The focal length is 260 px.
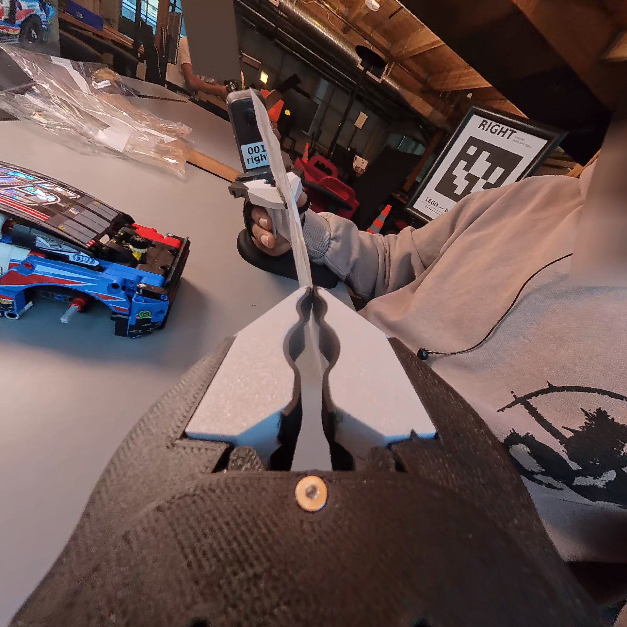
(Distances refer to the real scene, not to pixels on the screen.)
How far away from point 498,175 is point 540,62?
436.1cm

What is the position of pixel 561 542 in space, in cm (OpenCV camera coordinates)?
(21.1, 19.5, 22.4)

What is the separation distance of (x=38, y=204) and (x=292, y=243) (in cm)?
18.1

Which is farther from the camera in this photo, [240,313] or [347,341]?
[240,313]

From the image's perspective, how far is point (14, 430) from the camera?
0.467 feet

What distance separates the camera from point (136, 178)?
17.87 inches

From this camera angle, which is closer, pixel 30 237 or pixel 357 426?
pixel 357 426

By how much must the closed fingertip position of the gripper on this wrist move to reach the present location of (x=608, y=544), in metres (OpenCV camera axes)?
(0.247, 0.207, 0.067)

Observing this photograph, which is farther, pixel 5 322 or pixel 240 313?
pixel 240 313

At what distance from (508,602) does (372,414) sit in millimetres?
37

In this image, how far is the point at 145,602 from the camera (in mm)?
38

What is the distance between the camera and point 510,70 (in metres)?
3.395

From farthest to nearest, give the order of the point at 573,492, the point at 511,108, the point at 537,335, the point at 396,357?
1. the point at 511,108
2. the point at 537,335
3. the point at 573,492
4. the point at 396,357

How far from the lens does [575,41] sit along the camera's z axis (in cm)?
301.3

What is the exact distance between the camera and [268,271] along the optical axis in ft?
1.352

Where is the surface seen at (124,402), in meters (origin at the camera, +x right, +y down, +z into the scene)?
(-0.127, 0.060, 0.177)

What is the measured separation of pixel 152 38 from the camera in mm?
2234

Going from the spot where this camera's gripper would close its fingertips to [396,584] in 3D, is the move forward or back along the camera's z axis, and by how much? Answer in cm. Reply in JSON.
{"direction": "back", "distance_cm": 11.3}

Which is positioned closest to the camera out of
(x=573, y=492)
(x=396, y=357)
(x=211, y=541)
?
(x=211, y=541)

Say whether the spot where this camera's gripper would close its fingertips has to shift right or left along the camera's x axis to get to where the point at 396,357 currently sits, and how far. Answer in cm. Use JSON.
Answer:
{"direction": "right", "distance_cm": 2.8}

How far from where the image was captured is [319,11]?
188.85 inches

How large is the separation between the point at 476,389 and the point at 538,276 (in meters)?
0.130

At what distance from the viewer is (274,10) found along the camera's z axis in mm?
4673

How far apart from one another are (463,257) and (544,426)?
212mm

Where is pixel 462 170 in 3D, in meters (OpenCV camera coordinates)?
(0.417, -0.399, 0.734)

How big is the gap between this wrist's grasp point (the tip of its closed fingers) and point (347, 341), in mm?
64

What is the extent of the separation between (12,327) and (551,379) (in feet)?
1.379
